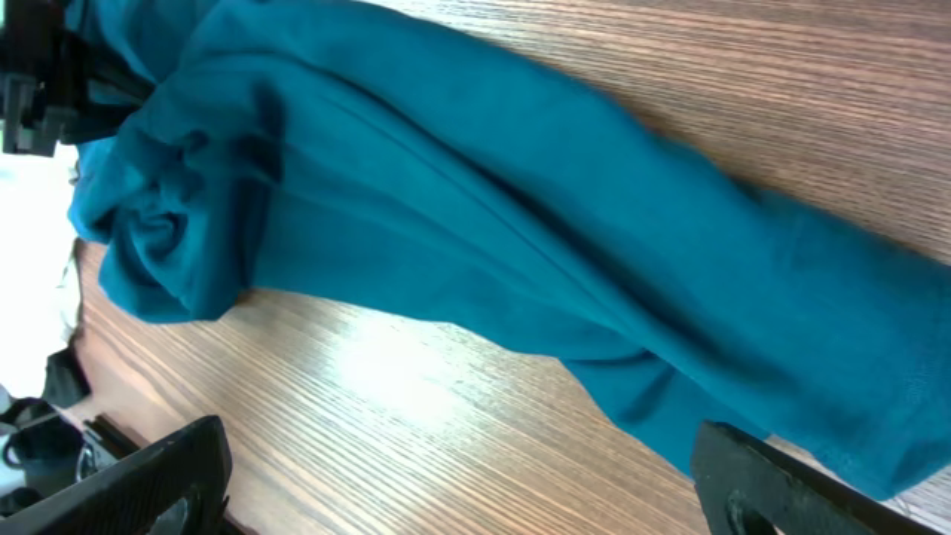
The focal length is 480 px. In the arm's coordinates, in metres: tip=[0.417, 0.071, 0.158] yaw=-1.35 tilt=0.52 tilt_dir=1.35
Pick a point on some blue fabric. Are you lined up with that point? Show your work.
Blue fabric: pixel (354, 161)
Going straight down, the gripper lands at: (616, 283)
Error right in the picture ≈ -0.164 m
Error up in the picture ≈ 0.053 m
Picture right, in the arm's axes = (cos(yaw), sin(yaw)) = (cos(-1.35), sin(-1.35)) = (0.219, -0.976)
Picture up, in the arm's axes = (-sin(yaw), cos(yaw)) = (0.976, 0.219)
Move = error right * picture right + error up * picture up = -0.164 * (0.219, -0.976) + 0.053 * (0.976, 0.219) = (0.016, 0.172) m
Target = tip + move = (0.417, 0.071) + (0.016, 0.172) = (0.433, 0.243) m
Length of the move = sqrt(0.016^2 + 0.172^2) = 0.173 m
Lined up (within 0.02 m)? 0.173 >= 0.02, so no
